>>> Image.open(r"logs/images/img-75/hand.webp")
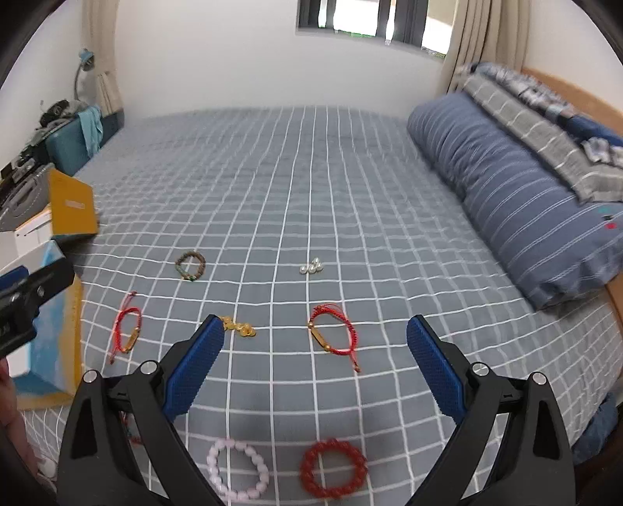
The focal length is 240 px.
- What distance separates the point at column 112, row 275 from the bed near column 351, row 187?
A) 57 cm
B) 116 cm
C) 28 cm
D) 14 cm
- A
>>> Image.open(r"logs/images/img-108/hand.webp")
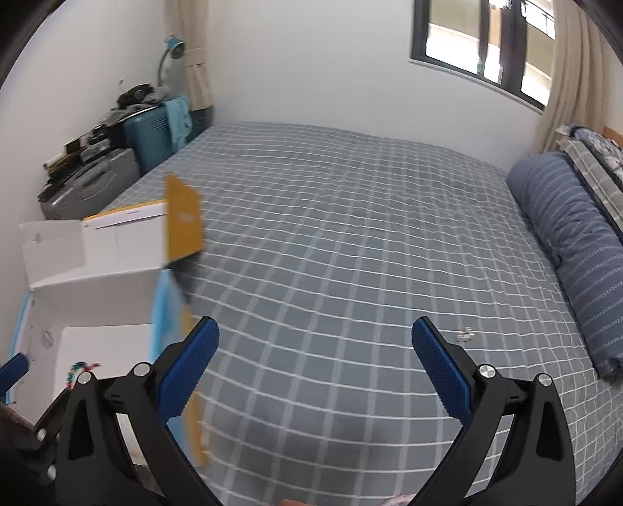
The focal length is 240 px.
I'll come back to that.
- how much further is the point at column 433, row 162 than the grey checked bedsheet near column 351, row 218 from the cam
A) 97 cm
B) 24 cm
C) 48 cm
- B
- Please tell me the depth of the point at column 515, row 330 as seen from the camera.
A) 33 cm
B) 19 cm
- A
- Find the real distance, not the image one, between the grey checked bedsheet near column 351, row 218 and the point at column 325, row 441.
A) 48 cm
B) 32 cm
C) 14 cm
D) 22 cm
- A
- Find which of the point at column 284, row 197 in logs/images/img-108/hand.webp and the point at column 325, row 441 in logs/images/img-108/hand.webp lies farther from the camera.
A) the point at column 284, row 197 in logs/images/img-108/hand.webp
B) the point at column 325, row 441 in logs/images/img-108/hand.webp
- A
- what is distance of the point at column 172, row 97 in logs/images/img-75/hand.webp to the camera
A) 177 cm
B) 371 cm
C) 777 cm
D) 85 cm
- D
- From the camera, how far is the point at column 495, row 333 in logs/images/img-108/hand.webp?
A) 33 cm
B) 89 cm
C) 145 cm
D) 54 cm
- A
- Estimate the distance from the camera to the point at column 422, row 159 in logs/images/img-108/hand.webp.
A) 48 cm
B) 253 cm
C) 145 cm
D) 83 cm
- D
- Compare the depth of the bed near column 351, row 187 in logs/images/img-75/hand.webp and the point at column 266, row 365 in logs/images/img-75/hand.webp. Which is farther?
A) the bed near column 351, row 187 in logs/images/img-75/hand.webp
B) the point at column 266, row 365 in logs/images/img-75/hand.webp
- A
